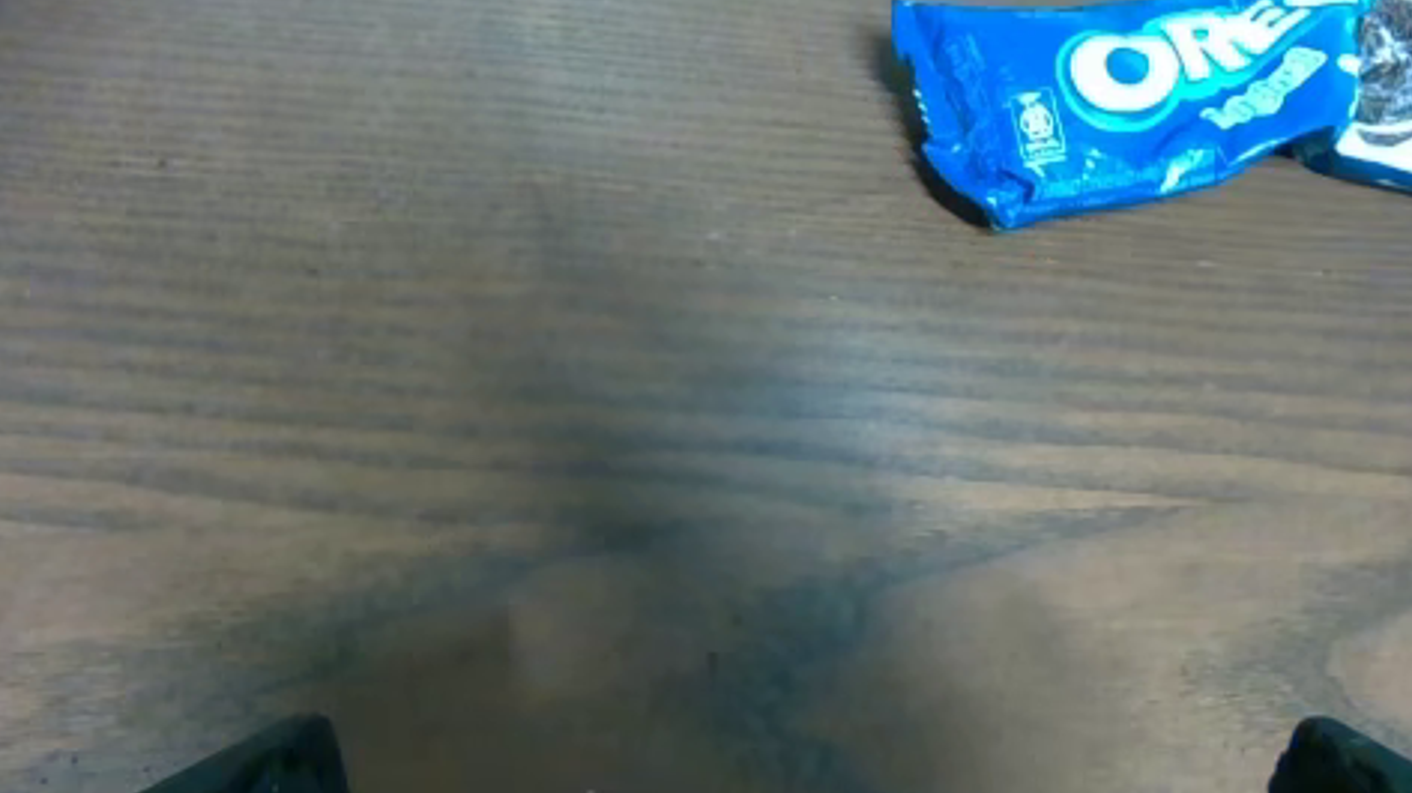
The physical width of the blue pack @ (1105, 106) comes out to 48 mm.
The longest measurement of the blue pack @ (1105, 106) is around 104 mm.
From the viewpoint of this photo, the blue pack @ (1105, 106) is 216 mm away.
